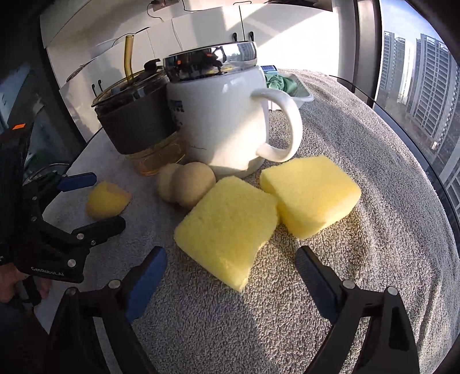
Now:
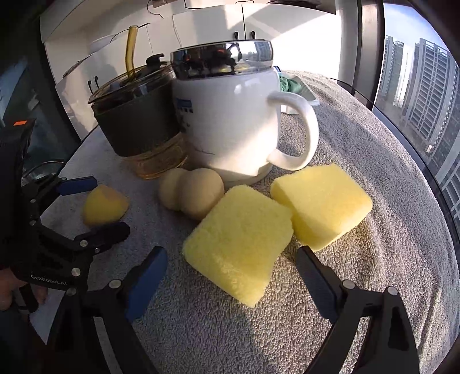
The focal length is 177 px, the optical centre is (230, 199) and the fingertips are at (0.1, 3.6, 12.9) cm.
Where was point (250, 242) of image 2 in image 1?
[237, 228]
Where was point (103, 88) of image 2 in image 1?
[105, 92]
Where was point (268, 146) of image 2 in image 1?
[256, 140]
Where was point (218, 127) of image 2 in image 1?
[208, 124]
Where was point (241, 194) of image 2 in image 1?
[229, 184]
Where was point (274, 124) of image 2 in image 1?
[259, 119]
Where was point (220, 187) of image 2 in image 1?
[211, 179]
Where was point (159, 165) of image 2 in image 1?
[158, 162]
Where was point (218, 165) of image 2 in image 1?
[210, 160]
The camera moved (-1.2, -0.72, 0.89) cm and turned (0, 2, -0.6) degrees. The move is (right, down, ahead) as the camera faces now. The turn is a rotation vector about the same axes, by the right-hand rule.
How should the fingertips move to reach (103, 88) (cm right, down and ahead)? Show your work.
In image 1: (105, 92)
Lens distortion: too large to triangulate
Estimated depth ≈ 11.8 cm
Right of the camera ≈ -13.1 cm
Down from the camera ≈ -11.4 cm
Offset = (right, down, depth) - fingertips = (-13.1, -11.4, 11.8) - (0.1, 3.6, 12.9) = (-13.2, -15.0, -1.1) cm
Between the fingers? no
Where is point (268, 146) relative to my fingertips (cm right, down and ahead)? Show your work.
In image 1: (256, 140)
Lens distortion: small
With the camera's turn undone = (256, 140) rotated by (0, -2, 0.6) degrees = (250, 141)
Disparity in x = 250 - 268 = -18 px
Pixels from centre = 250 - 230 = 20 px
Depth = (focal length × move right - pixels from centre × move ahead) / disparity = (177 × (-1.2) - 20 × 0.89) / (-18) = (-212.4 - 17.8) / (-18) = -230.2 / (-18) = 12.8 cm
Right of the camera ≈ 2.9 cm
Down from the camera ≈ -4.1 cm
Offset = (right, down, depth) - fingertips = (2.9, -4.1, 12.8) - (0.1, 3.6, 12.9) = (2.8, -7.7, -0.1) cm
Between the fingers? no
